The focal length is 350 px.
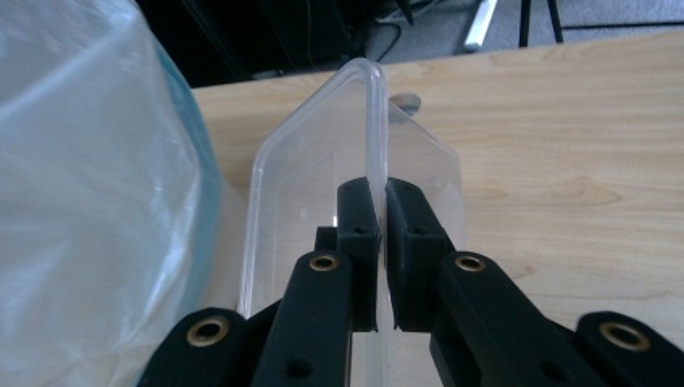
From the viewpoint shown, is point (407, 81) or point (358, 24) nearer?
point (407, 81)

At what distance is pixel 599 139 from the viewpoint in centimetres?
25.9

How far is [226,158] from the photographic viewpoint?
448 millimetres

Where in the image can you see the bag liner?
[87, 184]

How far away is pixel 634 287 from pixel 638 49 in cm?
22.8

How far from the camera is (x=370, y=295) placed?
0.268 feet

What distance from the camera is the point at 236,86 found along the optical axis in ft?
1.92

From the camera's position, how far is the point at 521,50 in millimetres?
359

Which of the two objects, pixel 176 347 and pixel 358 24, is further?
pixel 358 24

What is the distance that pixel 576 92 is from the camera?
296mm

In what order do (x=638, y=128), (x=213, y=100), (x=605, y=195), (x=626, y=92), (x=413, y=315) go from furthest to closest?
(x=213, y=100) > (x=626, y=92) > (x=638, y=128) > (x=605, y=195) > (x=413, y=315)

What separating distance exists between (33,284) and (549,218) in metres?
0.30

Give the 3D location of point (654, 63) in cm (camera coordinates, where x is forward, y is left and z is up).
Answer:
(28.5, -25.5, 10.6)

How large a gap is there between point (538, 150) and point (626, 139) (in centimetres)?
5.7

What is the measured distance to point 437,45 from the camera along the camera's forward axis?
1605mm

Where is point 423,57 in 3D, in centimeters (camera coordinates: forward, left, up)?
(159.2, -37.3, 61.9)

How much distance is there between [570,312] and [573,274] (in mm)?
23

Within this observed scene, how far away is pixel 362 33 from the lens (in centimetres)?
178.7
